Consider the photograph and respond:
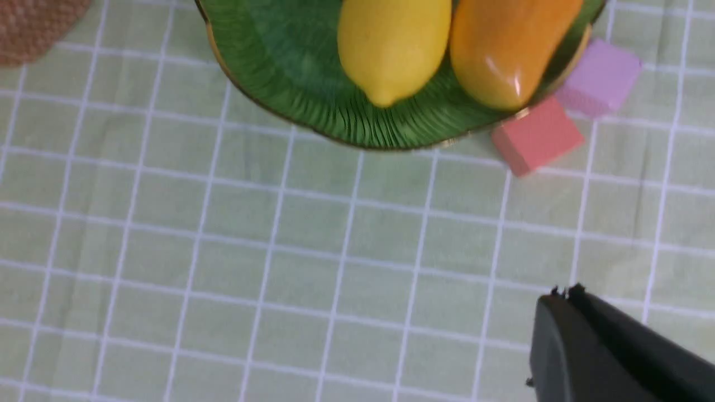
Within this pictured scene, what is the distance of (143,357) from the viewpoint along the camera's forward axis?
0.349 metres

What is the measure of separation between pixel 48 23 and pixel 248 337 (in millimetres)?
251

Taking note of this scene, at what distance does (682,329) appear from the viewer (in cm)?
31.2

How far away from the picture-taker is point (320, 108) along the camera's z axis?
332mm

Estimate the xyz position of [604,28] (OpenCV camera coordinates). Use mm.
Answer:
(154, -119, 332)

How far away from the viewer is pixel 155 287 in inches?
13.92

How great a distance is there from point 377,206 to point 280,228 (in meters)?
0.069

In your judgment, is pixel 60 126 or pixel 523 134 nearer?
pixel 523 134

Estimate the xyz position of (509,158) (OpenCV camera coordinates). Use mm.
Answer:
(89, -33, 321)

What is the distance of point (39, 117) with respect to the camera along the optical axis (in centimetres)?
37.0

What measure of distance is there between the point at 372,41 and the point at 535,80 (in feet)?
0.320

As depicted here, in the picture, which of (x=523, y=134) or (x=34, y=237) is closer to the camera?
(x=523, y=134)

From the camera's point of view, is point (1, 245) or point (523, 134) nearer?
point (523, 134)

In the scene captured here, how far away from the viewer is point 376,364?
332 millimetres

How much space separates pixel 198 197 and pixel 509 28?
0.756ft

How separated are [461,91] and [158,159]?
0.706 ft

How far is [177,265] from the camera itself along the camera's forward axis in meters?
0.354

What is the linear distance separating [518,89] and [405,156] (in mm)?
85

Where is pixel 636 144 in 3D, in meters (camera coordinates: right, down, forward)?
(0.171, -0.042, 0.324)

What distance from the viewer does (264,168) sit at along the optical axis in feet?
1.154

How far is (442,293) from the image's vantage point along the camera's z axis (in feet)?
1.087
